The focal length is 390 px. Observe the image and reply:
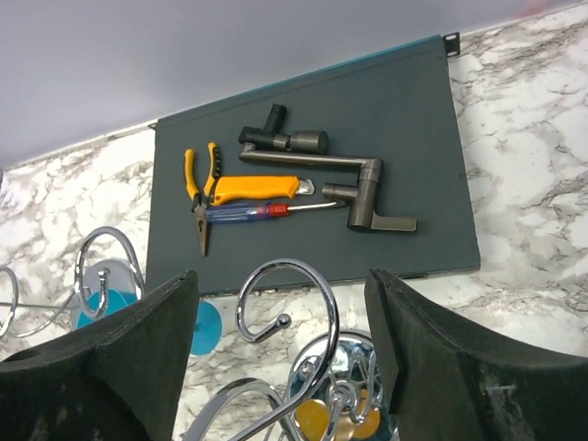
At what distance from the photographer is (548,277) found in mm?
400

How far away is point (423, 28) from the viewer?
1.641ft

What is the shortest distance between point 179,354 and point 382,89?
445 millimetres

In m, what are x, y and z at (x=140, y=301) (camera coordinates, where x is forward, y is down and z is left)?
(0.110, 0.023, 0.044)

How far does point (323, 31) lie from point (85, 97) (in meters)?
0.40

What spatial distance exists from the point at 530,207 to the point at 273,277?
0.31 m

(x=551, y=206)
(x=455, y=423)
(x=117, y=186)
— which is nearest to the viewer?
(x=455, y=423)

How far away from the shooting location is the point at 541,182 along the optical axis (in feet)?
1.40

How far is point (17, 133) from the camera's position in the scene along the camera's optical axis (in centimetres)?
74.2

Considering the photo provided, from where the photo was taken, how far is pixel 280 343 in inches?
19.66

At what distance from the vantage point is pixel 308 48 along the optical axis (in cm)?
53.3

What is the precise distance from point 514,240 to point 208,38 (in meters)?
0.45

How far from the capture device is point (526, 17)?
485 mm

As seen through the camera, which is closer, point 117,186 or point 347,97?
point 347,97

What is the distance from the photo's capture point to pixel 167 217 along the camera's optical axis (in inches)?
22.58

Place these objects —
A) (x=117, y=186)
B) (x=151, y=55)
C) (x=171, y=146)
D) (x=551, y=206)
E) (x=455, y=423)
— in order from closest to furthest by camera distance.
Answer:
(x=455, y=423) → (x=551, y=206) → (x=151, y=55) → (x=171, y=146) → (x=117, y=186)

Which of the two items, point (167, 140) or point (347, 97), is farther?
point (167, 140)

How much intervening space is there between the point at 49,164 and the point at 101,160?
151 mm

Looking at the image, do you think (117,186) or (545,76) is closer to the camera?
(545,76)

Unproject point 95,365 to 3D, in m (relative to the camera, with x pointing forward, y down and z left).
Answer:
(0.071, 0.027, 0.037)

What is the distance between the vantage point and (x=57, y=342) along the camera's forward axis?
8.3cm

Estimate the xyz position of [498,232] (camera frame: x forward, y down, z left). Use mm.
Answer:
(431, 13, -231)

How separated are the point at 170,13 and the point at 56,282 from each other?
511 millimetres
